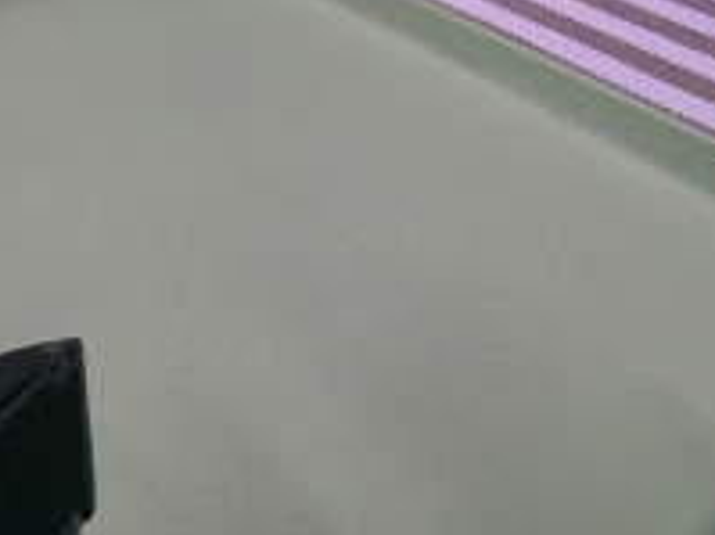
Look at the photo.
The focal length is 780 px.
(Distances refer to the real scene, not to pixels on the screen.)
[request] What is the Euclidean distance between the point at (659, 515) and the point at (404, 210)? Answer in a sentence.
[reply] The vector from the point at (659, 515) to the point at (404, 210) has a length of 9.5 cm.
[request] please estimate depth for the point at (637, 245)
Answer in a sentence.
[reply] Looking through the camera, the point at (637, 245) is about 18.5 cm away.
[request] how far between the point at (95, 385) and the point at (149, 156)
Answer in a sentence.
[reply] The point at (95, 385) and the point at (149, 156) sit about 7.8 cm from each other.
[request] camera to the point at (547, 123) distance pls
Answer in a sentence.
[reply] Looking through the camera, the point at (547, 123) is about 21.9 cm away.
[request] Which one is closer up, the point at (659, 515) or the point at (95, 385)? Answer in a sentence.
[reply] Looking at the point at (659, 515) and the point at (95, 385), what sits nearer the lens is the point at (659, 515).
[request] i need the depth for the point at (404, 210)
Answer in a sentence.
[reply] The estimated depth of the point at (404, 210) from the camera is 19.8 cm.
